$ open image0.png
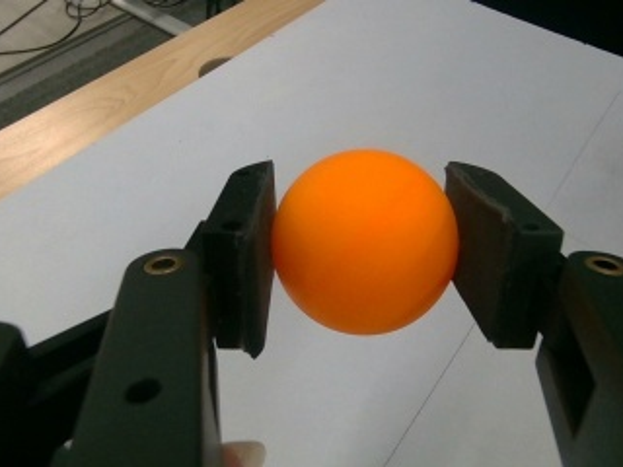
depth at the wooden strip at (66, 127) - 15 inches
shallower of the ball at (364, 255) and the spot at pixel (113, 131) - the ball at (364, 255)
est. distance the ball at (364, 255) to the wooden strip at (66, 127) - 15 inches
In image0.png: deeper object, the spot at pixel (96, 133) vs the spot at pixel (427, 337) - the spot at pixel (96, 133)
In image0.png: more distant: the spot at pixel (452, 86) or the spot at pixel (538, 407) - the spot at pixel (452, 86)
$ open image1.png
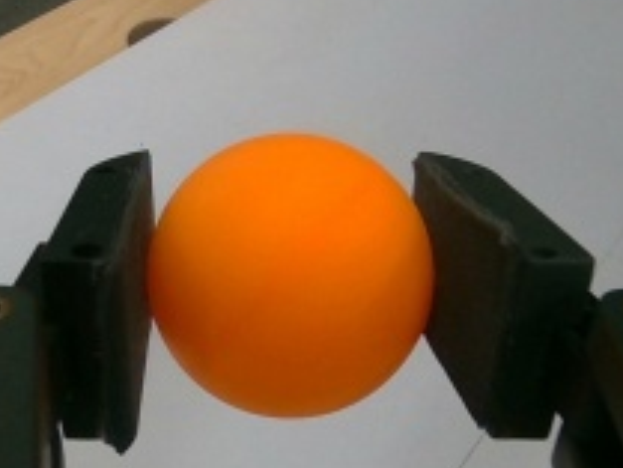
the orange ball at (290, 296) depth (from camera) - 4 inches
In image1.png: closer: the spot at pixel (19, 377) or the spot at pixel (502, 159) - the spot at pixel (19, 377)
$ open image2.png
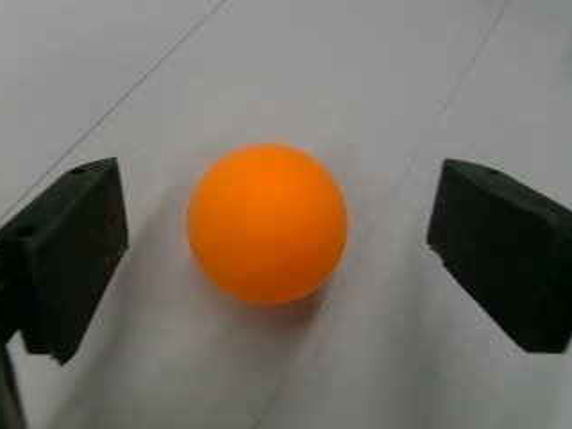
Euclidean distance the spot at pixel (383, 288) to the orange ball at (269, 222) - 2 inches
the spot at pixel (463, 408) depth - 5 inches
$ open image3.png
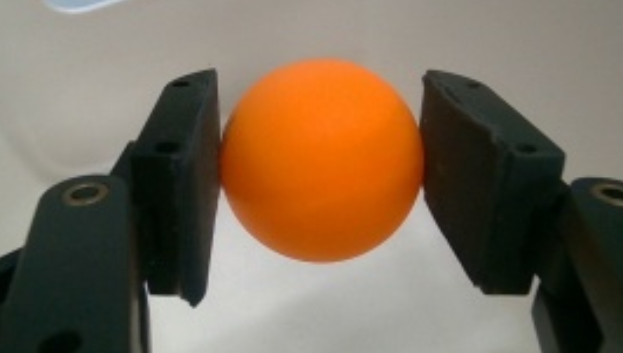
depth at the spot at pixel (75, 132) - 8 inches
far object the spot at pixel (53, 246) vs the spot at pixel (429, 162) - the spot at pixel (429, 162)
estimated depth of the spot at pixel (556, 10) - 5 inches
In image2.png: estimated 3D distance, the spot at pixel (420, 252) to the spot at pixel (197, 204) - 3 inches
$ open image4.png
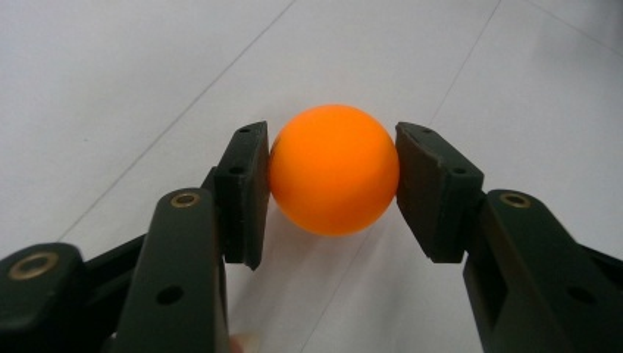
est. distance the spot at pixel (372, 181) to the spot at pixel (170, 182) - 3 inches
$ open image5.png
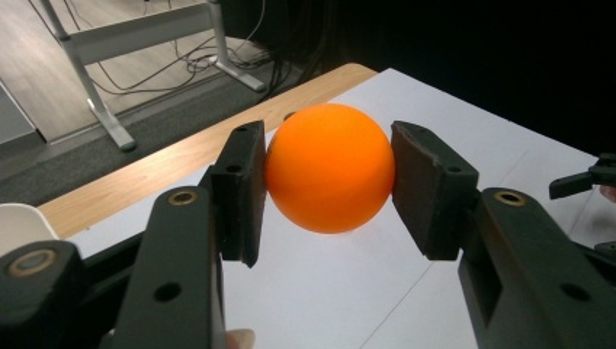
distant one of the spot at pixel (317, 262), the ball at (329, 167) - the spot at pixel (317, 262)
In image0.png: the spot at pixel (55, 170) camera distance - 13 inches
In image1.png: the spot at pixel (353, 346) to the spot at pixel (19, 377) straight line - 2 inches
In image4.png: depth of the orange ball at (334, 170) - 3 inches
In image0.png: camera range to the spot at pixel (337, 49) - 16 inches
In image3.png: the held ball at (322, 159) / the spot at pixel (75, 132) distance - 6 inches
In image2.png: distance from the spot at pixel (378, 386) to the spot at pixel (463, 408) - 1 inch
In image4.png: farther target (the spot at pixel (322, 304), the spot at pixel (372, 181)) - the spot at pixel (322, 304)
